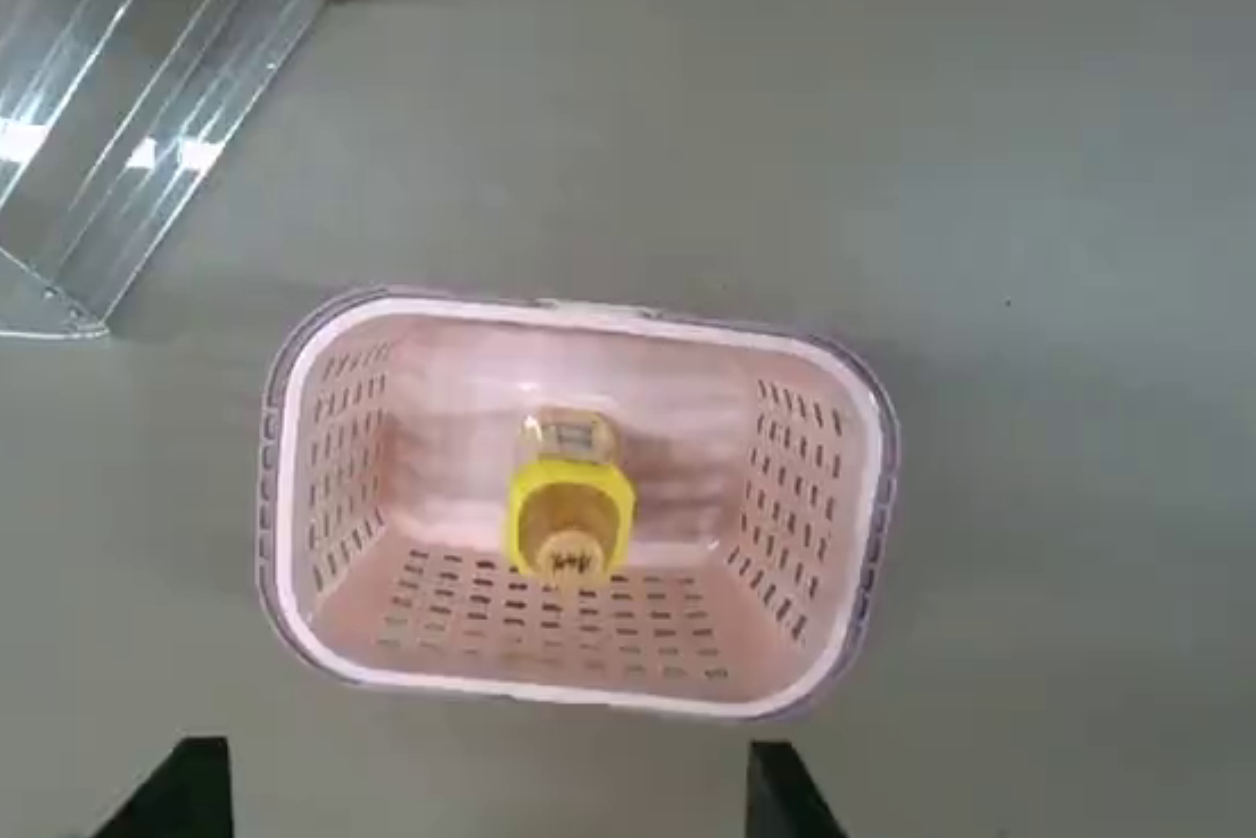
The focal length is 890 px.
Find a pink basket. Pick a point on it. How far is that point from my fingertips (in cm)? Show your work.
Where the fingertips would meet: pixel (494, 754), depth ≈ 15.6 cm
Pink basket: pixel (756, 433), depth ≈ 56.2 cm
Ahead = object depth - fingertip depth = 56.2 - 15.6 = 40.6 cm
Right of the fingertips ≈ 14.5 cm
Down from the fingertips ≈ -7.2 cm
Total distance = √(ahead² + right² + down²) = √(40.6² + 14.5² + (-7.2)²) = 43.7 cm
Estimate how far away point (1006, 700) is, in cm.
63.5
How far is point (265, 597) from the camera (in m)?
0.43
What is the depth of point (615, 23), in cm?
53.2
